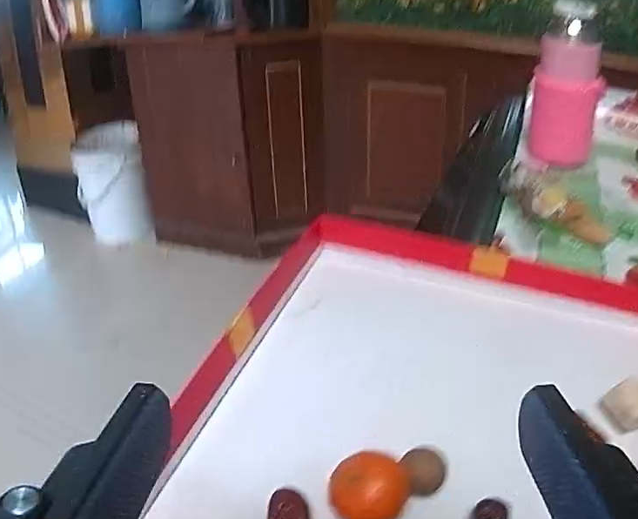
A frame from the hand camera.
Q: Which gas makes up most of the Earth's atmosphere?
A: Nitrogen makes up most of the Earth's atmosphere.
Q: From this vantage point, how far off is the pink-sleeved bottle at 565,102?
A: 0.516 m
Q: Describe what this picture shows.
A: Two dark gripper fingers reach over a white surface with a red border holding an orange fruit, a brown round item and small dark-red items, in a room with brown wooden cabinets, a white bucket and a pink bottle on a table.
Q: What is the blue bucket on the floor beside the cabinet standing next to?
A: The bucket on the floor is white, not blue, and it stands next to a brown wooden cabinet.
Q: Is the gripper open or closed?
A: The gripper is open, with its two fingers spread wide apart.
